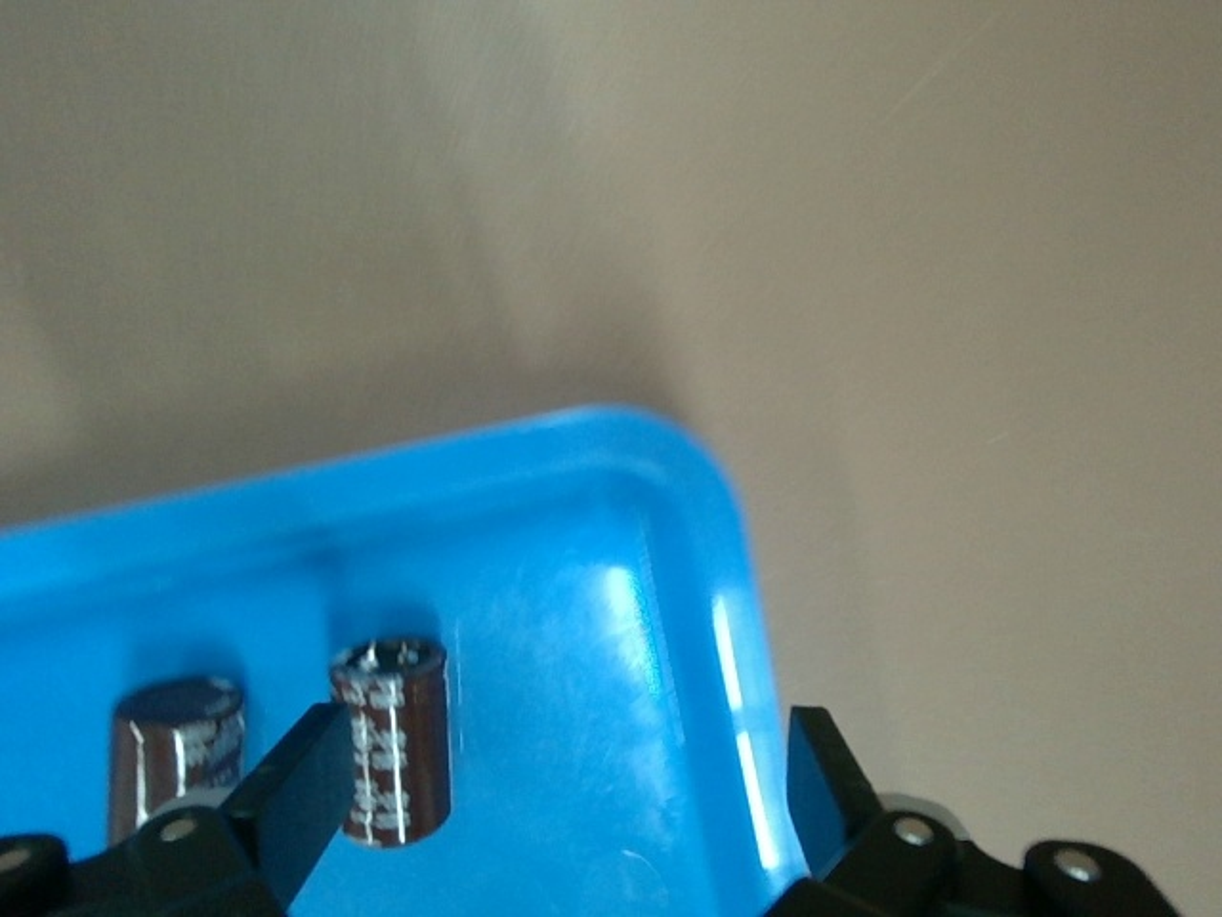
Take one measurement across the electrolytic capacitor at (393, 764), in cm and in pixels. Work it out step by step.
Physical size: about 5.1 cm
Opposite edges: (386, 639), (398, 847)
Size in the image = sqrt((398 - 386)^2 + (847 - 639)^2) = 208 px
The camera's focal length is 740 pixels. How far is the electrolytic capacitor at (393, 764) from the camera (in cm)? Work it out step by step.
Distance = focal length * physical size / size in the image = 740 * 5.1 / 208 = 18.1 cm
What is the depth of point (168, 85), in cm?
18.3
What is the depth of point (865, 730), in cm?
23.1
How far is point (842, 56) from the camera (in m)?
0.202
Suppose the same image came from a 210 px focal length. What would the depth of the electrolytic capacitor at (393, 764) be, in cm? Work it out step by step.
Distance = focal length * physical size / size in the image = 210 * 5.1 / 208 = 5.1 cm
